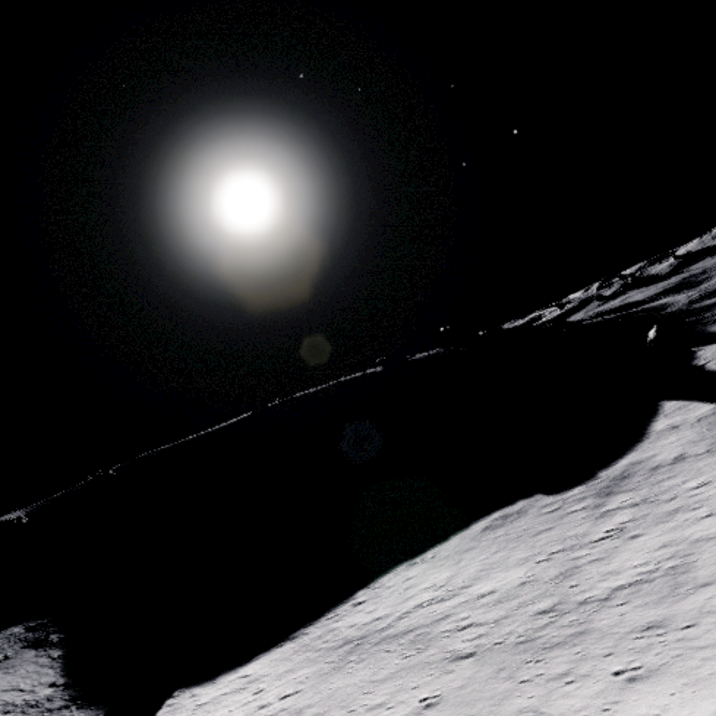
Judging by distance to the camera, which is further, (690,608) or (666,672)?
(690,608)

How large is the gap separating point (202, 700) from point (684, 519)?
2865cm

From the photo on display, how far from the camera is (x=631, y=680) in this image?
1289cm

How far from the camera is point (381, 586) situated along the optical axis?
32043 millimetres

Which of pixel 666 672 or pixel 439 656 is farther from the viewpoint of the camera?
pixel 439 656

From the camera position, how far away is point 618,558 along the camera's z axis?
69.9 ft

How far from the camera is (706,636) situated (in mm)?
13585

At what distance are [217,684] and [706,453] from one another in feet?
114

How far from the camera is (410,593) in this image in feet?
92.5

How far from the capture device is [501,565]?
85.6ft

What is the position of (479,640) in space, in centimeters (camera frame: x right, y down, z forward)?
(493, 1169, 1867)

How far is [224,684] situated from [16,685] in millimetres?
22316

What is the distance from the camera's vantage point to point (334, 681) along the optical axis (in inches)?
822

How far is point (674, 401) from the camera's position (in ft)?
146

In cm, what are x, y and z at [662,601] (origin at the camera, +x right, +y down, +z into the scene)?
(1062, 863, 1640)

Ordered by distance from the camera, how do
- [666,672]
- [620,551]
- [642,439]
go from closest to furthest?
[666,672] → [620,551] → [642,439]

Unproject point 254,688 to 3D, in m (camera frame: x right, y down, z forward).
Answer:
(-5.98, 18.99, 25.11)

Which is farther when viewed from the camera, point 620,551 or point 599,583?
point 620,551

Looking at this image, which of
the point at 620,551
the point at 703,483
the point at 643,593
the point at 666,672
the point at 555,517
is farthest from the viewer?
the point at 555,517

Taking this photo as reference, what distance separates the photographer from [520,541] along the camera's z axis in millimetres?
28786

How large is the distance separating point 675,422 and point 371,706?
3492 cm

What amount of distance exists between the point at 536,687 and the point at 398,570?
20.2m

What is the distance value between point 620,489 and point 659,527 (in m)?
8.26
